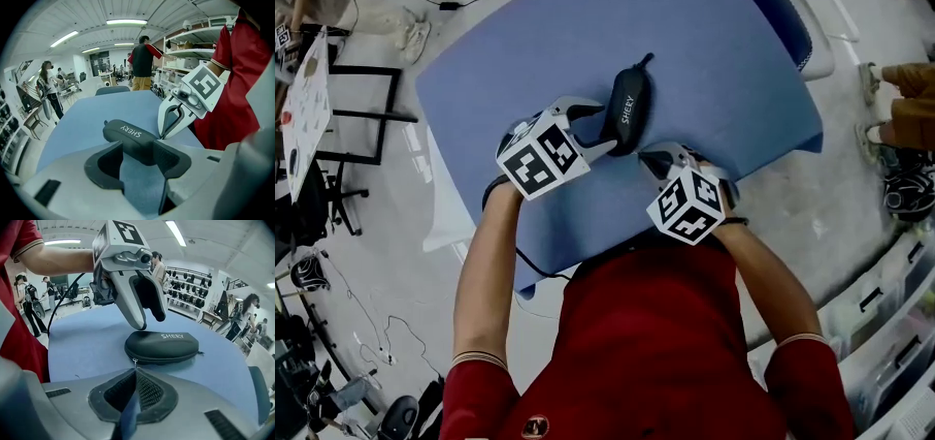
Input: Of the surface at (201, 321) and the surface at (96, 330), which is a longer way from the camera? Return JSON.
Output: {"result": "surface at (201, 321)"}
Input: Determine whether the surface at (125, 306) or the surface at (85, 304) is closer to the camera. Return JSON.
Output: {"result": "surface at (125, 306)"}
Input: how far away is the surface at (101, 303) from the camera in this shot
Give it in centimeters. Return JSON.
Output: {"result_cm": 195}
